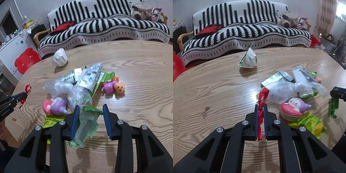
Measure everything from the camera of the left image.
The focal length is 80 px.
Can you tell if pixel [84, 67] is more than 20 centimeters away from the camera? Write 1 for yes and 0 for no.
1

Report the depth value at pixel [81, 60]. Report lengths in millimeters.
332 millimeters.

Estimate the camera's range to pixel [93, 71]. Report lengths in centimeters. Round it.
21 centimeters.

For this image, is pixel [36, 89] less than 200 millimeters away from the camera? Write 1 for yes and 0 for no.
0

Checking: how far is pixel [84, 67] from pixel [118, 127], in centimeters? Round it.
26 centimeters.

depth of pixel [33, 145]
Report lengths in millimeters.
43 millimeters.

